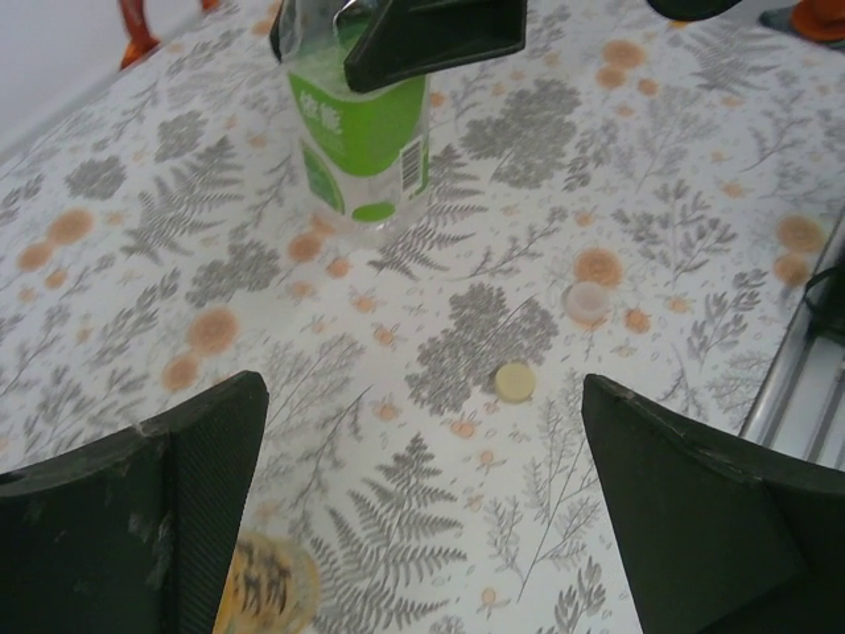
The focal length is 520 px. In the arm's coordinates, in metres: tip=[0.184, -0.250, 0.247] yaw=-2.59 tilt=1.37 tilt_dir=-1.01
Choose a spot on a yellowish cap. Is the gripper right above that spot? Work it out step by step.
Yellowish cap: pixel (515, 382)
Spot straight below the gripper: (442, 510)
Error right in the image ≈ 0.056 m
Error up in the image ≈ 0.089 m
Image right, in the arm's axes = (cos(yaw), sin(yaw)) = (cos(-2.59), sin(-2.59)) = (-0.852, -0.524)
Image up, in the arm's axes = (-sin(yaw), cos(yaw)) = (0.524, -0.852)
Move = error right × image right + error up × image up = 0.056 × (-0.852, -0.524) + 0.089 × (0.524, -0.852) = (-0.001, -0.105) m
Goal = tip + move = (0.184, -0.250) + (-0.001, -0.105) = (0.183, -0.355) m
Distance to move = √((-0.001)² + (-0.105)²) = 0.105 m
Lined up (within 0.02 m)? 0.105 ≥ 0.02, so no
